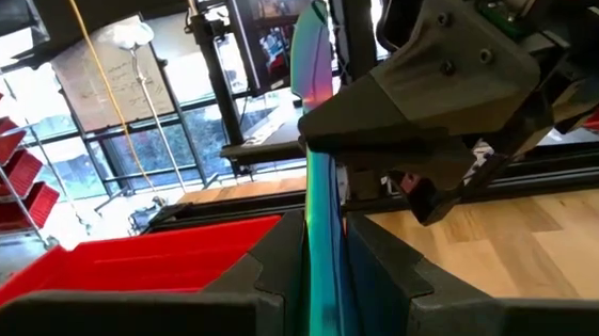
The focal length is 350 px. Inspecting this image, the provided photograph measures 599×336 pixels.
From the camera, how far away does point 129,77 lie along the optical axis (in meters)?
3.17

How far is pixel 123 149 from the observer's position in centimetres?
346.7

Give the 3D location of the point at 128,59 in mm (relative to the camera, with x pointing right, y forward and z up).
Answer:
(-1566, 3117, 997)

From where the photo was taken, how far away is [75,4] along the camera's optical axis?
3.00 metres

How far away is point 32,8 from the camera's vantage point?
3.12 meters

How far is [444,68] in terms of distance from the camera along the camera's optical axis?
13.2cm

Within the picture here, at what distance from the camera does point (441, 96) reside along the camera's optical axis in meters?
0.13

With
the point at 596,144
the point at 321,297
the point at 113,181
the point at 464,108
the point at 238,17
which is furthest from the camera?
the point at 113,181

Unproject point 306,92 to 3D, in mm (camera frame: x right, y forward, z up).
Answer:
(3, 147, 32)

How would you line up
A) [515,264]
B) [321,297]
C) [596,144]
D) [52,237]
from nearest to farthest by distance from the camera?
1. [321,297]
2. [515,264]
3. [596,144]
4. [52,237]

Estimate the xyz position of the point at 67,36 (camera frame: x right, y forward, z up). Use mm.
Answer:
(-2156, 3141, 1221)

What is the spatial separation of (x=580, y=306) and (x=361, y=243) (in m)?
0.05

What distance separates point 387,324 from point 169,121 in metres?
3.54

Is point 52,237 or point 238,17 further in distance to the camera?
point 52,237

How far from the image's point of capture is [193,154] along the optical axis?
334.4 cm

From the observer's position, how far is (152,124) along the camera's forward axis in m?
3.34

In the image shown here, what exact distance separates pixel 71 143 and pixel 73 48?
95.3 cm

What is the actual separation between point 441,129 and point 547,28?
0.05 metres

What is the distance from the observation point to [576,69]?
0.13 meters

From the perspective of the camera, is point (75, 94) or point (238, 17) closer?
point (238, 17)

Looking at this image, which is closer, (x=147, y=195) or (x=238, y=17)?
(x=238, y=17)

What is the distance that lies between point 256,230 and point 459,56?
258mm

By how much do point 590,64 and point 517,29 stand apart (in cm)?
4.3
